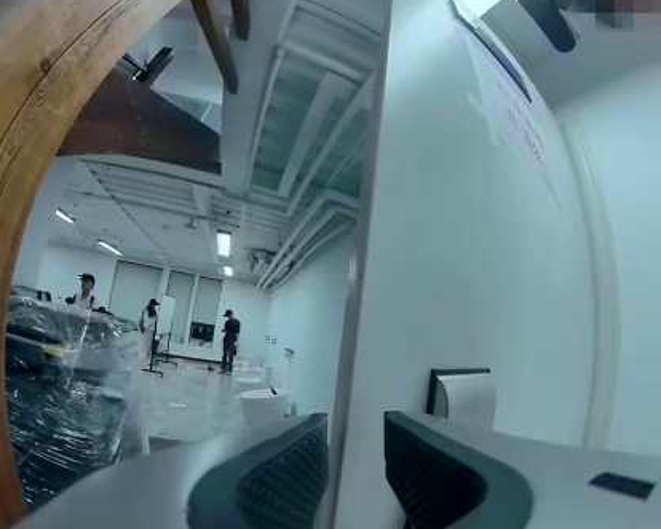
1. Compute the depth of pixel (x=427, y=365) in camera coordinates. [cm]
12.9 cm.
2. please estimate depth for the door near (x=482, y=291)
[cm]
16.7 cm.
3. What's farther from the viewpoint: pixel (x=403, y=432) or pixel (x=439, y=290)?
Pixel (x=439, y=290).
4. What's the front-to-back distance from pixel (x=342, y=173) to pixel (x=192, y=363), relative to the camera? [cm]
212.2 cm.
5. Is pixel (x=396, y=179) less than 8 cm from the camera? (yes/no)
No.
6. what depth is pixel (x=543, y=187) at
[cm]
30.7 cm.
